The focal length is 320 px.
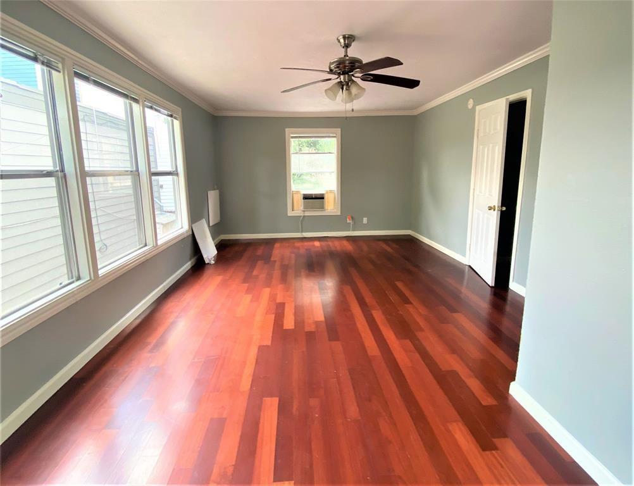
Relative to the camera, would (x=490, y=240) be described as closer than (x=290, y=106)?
Yes

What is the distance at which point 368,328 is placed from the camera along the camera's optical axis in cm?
277

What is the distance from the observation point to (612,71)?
1.28 m

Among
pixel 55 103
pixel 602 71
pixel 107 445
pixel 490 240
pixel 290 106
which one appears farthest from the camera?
pixel 290 106

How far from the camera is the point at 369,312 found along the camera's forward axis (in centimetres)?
308

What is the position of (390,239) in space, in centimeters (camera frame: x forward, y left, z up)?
(627, -145, 7)

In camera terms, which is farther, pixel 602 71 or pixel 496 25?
pixel 496 25

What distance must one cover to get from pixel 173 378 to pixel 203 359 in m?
0.25

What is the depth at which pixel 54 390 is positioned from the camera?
197 centimetres

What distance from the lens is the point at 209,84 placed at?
407cm

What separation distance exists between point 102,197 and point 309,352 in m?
2.09

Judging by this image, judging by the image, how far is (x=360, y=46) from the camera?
286cm

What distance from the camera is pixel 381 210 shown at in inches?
257

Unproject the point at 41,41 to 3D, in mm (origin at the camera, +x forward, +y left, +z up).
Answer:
(1914, 1652, 1208)

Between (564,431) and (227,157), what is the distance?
5955 mm

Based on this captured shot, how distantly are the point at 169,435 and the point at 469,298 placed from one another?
2.98m

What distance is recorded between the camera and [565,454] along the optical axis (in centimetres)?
152

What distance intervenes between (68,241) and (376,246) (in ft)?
14.7

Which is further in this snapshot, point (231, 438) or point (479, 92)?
point (479, 92)

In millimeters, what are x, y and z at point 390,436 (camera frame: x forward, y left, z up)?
(1642, -379, -997)

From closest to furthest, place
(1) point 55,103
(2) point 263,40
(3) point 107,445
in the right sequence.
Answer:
1. (3) point 107,445
2. (1) point 55,103
3. (2) point 263,40

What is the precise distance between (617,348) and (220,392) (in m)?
2.01

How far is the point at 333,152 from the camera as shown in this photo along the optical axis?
6277 mm
